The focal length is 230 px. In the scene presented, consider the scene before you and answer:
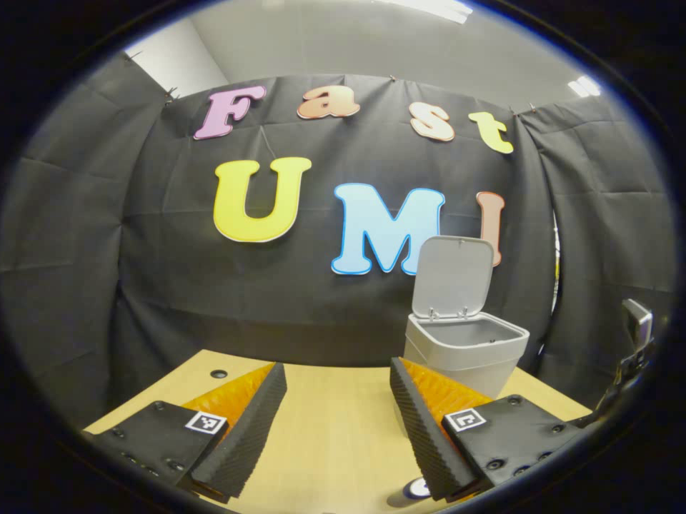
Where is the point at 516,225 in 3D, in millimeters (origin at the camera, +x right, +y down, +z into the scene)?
(735, -156, 756)

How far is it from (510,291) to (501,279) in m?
0.09

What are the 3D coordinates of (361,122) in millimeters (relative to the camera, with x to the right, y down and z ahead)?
(77, -597, 747)

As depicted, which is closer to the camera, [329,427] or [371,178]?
[329,427]

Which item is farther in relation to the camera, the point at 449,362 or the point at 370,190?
the point at 370,190

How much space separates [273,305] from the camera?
0.73m

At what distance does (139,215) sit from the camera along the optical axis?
0.69 metres

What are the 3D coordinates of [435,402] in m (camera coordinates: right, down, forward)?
(0.047, 0.080, 0.083)

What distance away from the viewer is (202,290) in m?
0.72

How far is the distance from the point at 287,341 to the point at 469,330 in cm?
58.9

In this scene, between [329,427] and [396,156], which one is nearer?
[329,427]

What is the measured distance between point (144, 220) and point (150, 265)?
23.1cm

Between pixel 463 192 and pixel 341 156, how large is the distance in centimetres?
48.0

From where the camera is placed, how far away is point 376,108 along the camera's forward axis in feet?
2.45

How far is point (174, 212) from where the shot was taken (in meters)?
0.71

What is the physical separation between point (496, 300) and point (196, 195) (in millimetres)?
1274

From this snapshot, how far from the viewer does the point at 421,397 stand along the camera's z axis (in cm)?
9.0

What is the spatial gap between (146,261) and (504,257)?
1489 millimetres

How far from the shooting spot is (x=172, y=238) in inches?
27.82

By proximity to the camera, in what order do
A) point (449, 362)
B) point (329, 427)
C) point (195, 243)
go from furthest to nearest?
point (195, 243), point (329, 427), point (449, 362)

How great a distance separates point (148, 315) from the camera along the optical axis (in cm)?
69.7

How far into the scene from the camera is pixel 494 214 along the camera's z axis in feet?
2.48

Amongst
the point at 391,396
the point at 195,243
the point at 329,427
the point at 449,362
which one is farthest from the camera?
the point at 195,243
